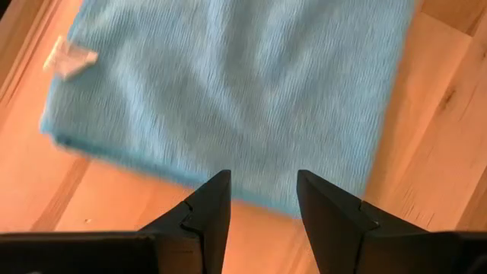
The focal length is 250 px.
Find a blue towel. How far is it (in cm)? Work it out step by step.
Position in the image: (239, 86)
Edges: (69, 32), (383, 115)
Span in pixels = √((383 - 69)² + (115 - 32)²) = 325 px
Actual span ≈ 19.5 cm
Depth = focal length × actual span / span in pixels = 250 × 19.5 / 325 = 15.0 cm
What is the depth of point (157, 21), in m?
0.148
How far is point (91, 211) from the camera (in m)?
0.147
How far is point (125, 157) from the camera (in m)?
0.147
